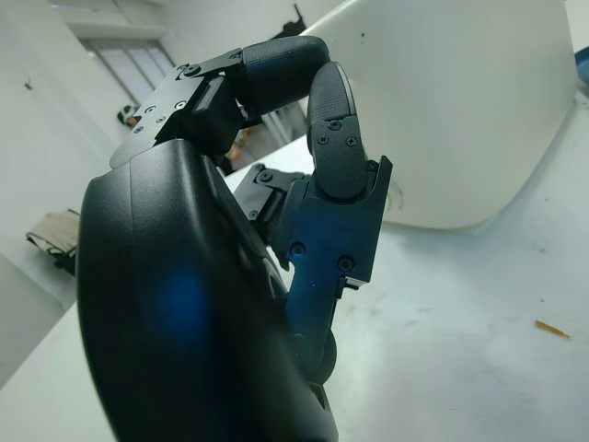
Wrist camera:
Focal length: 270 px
Input: Which is more close to camera, point (x=147, y=41) or point (x=498, y=419)?
Output: point (x=498, y=419)
Input: Along the viewing direction, how far away is point (x=324, y=280)? In cm, please. Roughly is fine.
Output: 7
Input: What is the distance between point (x=324, y=280) and point (x=31, y=112), measured point to point? In cm, please. Roughly is fine.
Output: 253
Input: Please compute the straight-line distance between point (x=553, y=327) and point (x=523, y=44). In cm, please. Roughly is fine.
Output: 15
Input: Range to point (x=31, y=112)? In cm, please. Roughly is fine.
Output: 179
